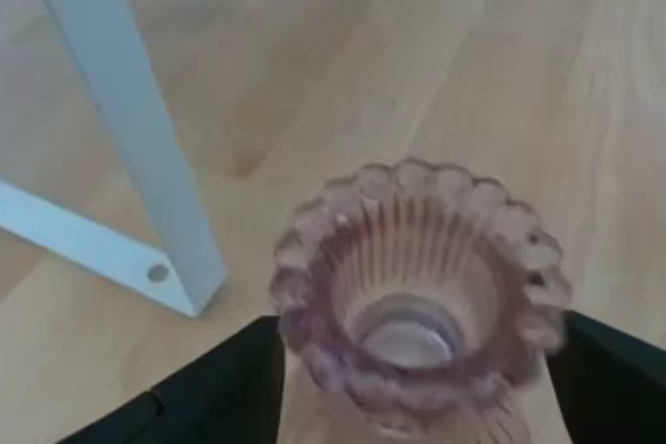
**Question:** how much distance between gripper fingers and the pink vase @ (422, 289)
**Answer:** Distance is 1.2 centimeters.

